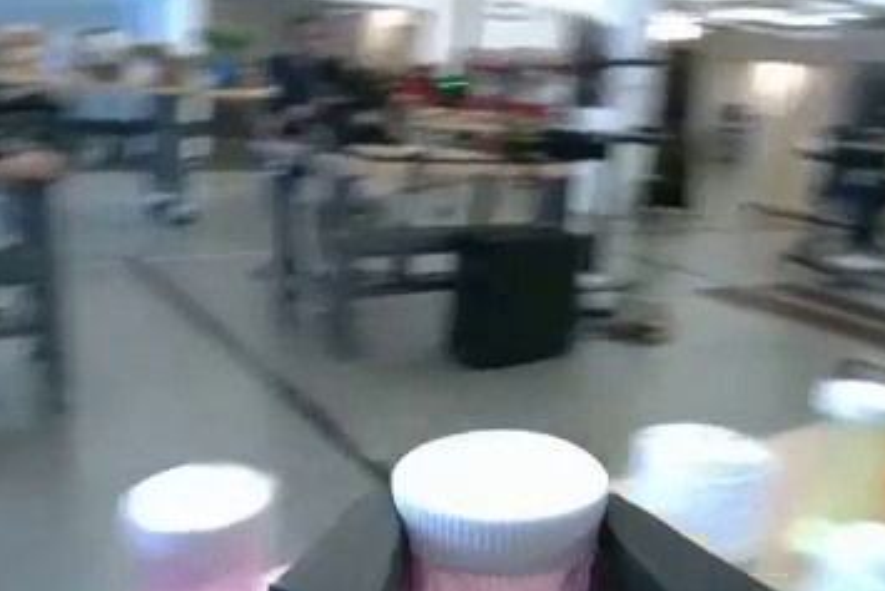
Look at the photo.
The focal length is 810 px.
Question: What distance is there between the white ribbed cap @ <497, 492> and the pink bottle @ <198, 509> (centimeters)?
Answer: My estimate is 8.1 centimeters.

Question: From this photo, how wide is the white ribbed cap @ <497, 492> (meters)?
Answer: Maybe 0.024 meters.

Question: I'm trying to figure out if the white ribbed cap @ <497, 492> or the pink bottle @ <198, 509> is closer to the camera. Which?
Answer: The white ribbed cap, I think.

